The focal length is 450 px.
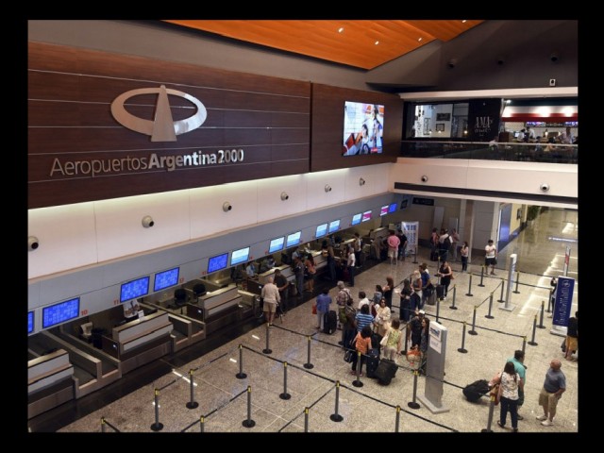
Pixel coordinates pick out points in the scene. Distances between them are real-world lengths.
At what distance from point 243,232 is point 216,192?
1.35m

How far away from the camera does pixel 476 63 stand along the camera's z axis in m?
16.9

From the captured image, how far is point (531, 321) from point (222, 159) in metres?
9.28

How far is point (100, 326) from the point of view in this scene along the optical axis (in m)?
11.1

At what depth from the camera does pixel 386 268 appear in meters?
17.5

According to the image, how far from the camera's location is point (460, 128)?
63.5 ft

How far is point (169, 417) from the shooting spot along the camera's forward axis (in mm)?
8016

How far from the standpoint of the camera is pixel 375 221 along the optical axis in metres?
21.4

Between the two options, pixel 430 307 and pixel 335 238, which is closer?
pixel 430 307

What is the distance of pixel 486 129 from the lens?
58.3 feet

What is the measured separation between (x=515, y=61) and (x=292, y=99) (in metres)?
9.10

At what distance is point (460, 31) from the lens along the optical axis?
16750 millimetres

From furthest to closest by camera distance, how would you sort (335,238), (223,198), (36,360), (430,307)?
(335,238)
(430,307)
(223,198)
(36,360)

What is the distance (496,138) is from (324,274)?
850 cm

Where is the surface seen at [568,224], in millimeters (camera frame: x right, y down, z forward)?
(16397, -145, 27797)

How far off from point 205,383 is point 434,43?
1485 cm

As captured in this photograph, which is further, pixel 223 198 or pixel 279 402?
pixel 223 198

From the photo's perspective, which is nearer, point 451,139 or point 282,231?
point 282,231

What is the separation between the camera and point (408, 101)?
19.3 m

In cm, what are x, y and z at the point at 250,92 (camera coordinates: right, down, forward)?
(-125, -325, 1102)

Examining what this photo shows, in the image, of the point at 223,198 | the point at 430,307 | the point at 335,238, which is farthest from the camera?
the point at 335,238

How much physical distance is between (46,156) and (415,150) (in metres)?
14.1

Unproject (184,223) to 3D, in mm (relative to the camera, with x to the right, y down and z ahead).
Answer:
(-2701, -76, 10391)
